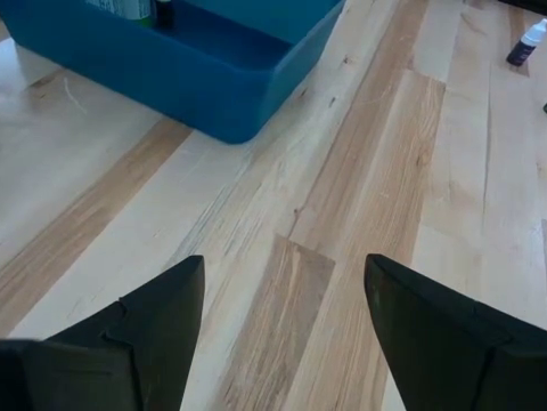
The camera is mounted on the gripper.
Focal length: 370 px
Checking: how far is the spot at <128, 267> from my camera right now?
around 199 mm

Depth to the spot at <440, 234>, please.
around 257 mm

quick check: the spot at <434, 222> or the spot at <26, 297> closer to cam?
the spot at <26, 297>

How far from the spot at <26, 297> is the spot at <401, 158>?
around 271 mm

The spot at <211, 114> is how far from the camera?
around 258 mm

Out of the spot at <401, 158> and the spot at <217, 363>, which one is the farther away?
the spot at <401, 158>

